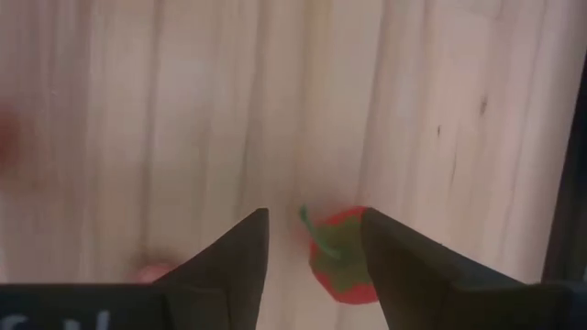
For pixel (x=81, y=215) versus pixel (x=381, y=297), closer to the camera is pixel (x=381, y=297).
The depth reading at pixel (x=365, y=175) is 6 inches.
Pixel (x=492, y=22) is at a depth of 6 inches.
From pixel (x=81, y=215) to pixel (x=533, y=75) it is 9 inches.
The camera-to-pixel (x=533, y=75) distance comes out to 7 inches.
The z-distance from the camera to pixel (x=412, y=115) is 6 inches.
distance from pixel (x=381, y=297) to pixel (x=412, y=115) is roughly 4 inches
